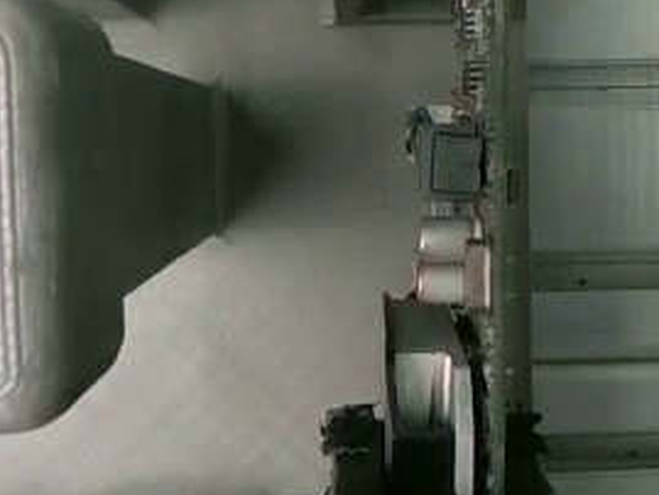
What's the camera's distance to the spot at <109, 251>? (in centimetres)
7.3 centimetres.

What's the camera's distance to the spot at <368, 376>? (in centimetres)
20.5 centimetres.

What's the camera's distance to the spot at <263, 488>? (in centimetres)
20.9 centimetres.

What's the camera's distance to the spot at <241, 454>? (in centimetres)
20.8 centimetres.

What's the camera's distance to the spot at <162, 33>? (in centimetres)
19.7 centimetres.

